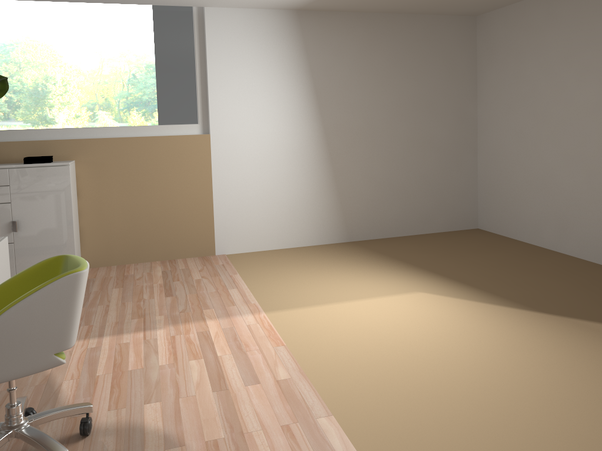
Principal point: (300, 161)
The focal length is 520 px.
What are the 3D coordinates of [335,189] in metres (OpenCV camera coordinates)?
(0.40, 0.33, 5.93)

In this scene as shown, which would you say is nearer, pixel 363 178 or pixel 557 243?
pixel 557 243

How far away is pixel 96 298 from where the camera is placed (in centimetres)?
426

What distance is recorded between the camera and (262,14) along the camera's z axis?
556cm

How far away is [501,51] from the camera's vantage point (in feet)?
19.5

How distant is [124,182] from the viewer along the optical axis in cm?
525

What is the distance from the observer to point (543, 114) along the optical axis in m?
5.36

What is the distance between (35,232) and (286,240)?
251cm

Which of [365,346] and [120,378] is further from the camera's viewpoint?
[365,346]

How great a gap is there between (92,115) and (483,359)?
4.19 metres

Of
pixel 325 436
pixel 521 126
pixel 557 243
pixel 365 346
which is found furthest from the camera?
pixel 521 126

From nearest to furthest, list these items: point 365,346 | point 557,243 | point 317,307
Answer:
1. point 365,346
2. point 317,307
3. point 557,243

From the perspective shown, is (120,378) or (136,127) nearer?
(120,378)

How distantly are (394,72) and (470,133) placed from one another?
1.27m

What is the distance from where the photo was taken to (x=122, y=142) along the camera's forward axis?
17.1 ft

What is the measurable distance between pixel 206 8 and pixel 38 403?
13.0 ft

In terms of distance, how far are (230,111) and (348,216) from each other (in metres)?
1.82

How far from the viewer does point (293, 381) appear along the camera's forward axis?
2779 mm

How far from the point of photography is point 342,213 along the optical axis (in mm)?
5971

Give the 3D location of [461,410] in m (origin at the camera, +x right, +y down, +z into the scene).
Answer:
(0.76, 1.18, 2.45)

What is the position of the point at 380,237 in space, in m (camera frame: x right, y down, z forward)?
(0.94, 0.90, 6.13)

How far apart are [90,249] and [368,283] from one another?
9.20ft

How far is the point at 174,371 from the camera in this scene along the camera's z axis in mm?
2937
